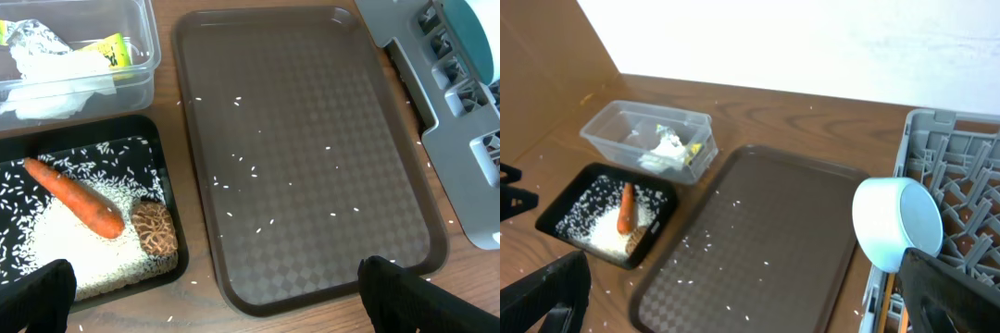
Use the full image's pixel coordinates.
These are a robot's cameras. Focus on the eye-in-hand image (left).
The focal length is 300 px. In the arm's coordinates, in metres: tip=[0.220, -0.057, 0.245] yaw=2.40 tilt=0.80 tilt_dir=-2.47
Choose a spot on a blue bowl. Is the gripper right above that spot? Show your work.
Blue bowl: at (484, 46)
Going straight down, the gripper lands at: (180, 270)
Offset right in the picture ≈ 0.304 m
Offset up in the picture ≈ 0.229 m
Picture right, in the arm's axes = (cos(yaw), sin(yaw)) = (cos(2.40), sin(2.40)) = (-0.737, 0.675)
Picture up, in the arm's axes = (-sin(yaw), cos(yaw)) = (-0.675, -0.737)
Move = offset right × picture right + offset up × picture up = 0.304 × (-0.737, 0.675) + 0.229 × (-0.675, -0.737) = (-0.379, 0.036) m
New position = tip + move = (0.220, -0.057) + (-0.379, 0.036) = (-0.159, -0.021) m
Length of the move = √((-0.379)² + 0.036²) = 0.381 m
Lined up (within 0.02 m)? 0.381 ≥ 0.02, so no
